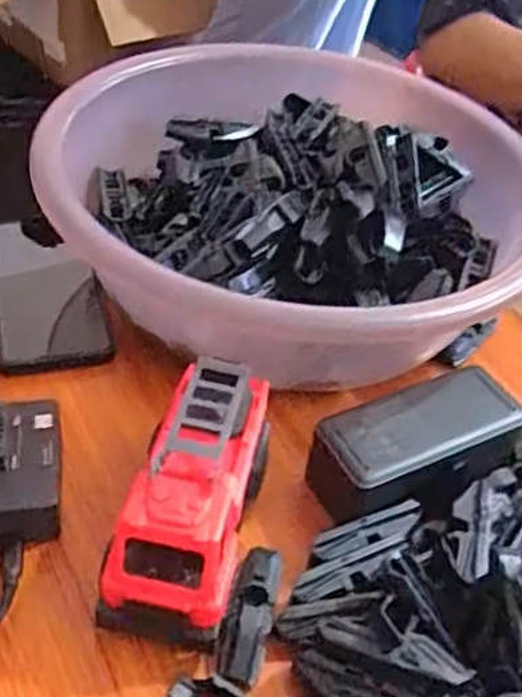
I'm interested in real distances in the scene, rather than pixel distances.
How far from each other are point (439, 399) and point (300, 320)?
0.11 metres

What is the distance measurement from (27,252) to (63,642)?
1.094 ft

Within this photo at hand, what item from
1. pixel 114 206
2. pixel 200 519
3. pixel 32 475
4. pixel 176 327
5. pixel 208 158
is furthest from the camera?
pixel 208 158

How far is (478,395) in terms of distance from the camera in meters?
0.49

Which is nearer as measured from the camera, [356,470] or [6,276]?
[356,470]

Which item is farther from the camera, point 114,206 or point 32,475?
point 114,206

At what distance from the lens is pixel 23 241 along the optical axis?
0.63 metres

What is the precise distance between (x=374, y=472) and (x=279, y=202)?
0.21m

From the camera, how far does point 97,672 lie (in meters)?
0.39

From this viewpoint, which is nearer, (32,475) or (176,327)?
(32,475)

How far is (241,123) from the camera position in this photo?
0.64 metres

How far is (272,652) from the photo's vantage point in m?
0.41

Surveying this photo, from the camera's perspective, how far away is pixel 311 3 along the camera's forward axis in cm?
130.3

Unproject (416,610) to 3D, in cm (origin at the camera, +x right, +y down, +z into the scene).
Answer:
(7.5, 12.5, 38.7)

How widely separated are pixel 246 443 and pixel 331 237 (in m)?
0.16

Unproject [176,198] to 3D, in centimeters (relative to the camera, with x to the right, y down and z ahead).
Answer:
(-6.7, -11.8, 61.6)

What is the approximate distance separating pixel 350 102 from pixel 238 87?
97mm

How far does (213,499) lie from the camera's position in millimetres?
379

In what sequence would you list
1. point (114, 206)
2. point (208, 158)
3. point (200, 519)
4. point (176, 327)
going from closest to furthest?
point (200, 519) < point (176, 327) < point (114, 206) < point (208, 158)

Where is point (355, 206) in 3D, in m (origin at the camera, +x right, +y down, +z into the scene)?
(0.062, -0.094, 0.516)

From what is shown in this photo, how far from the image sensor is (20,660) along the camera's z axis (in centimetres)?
39.4

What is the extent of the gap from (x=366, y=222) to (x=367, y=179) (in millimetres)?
50

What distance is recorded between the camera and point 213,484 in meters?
0.38
